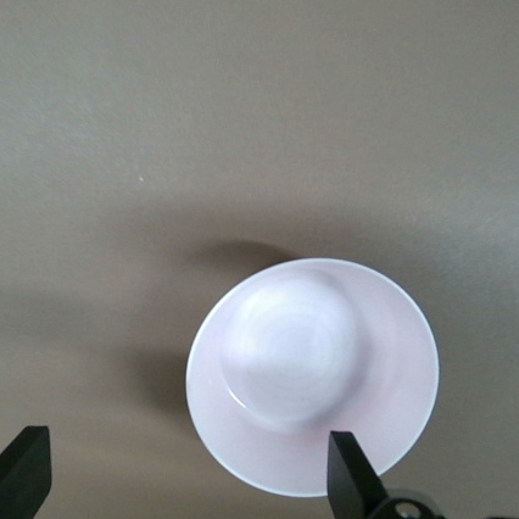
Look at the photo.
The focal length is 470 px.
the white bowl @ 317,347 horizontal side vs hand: Right.
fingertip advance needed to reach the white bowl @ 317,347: 10.2 centimeters.
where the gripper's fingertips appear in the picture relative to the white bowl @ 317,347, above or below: Below.
